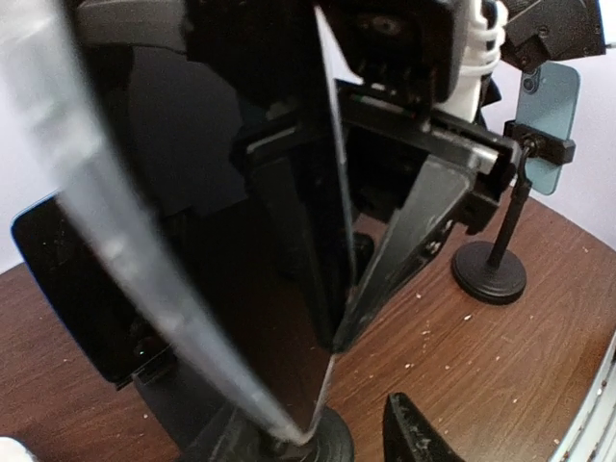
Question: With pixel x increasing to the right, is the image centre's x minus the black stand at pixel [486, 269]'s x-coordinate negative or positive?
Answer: Negative.

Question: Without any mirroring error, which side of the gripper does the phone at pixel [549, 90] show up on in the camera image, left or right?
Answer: Right.

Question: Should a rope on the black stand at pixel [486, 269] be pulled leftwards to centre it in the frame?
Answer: Yes.

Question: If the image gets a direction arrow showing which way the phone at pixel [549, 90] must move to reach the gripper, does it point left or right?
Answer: Left.

